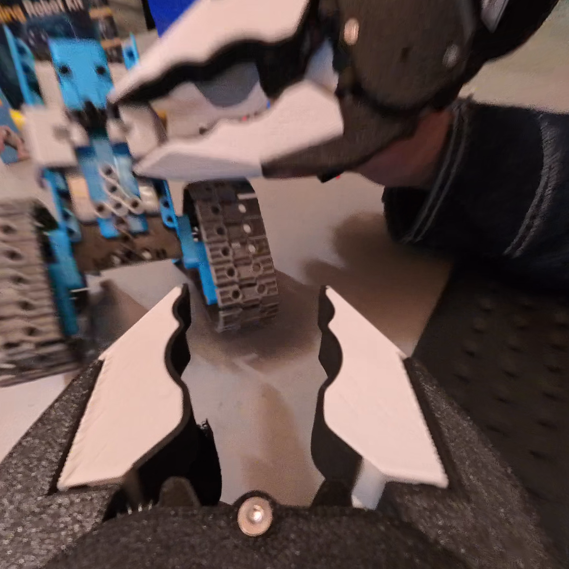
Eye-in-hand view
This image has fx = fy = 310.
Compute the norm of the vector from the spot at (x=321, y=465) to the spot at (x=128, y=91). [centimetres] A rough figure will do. 17cm
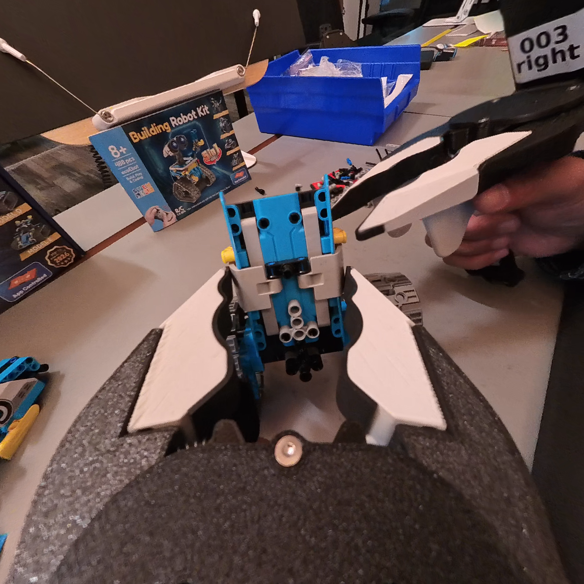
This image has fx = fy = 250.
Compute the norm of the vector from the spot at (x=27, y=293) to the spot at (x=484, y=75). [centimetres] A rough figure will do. 104cm
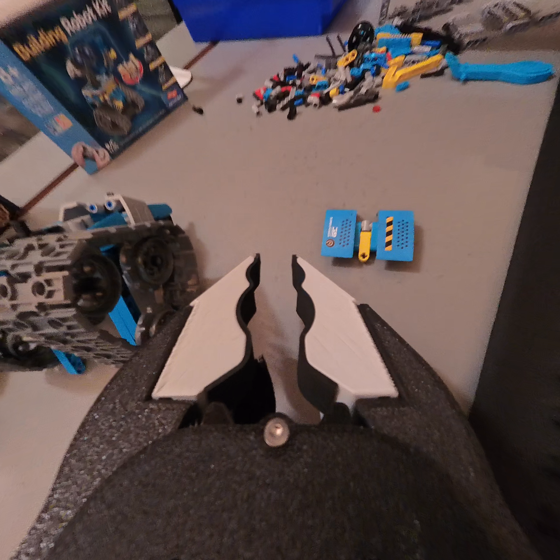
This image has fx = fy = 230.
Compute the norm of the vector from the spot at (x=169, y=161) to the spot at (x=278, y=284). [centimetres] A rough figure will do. 24cm
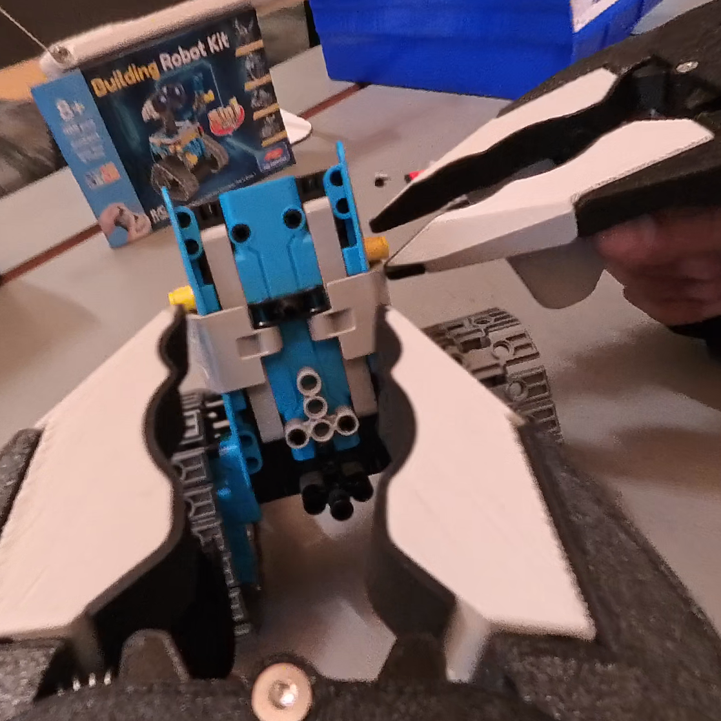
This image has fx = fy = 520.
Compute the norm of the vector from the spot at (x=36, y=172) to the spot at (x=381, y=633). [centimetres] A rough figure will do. 276cm
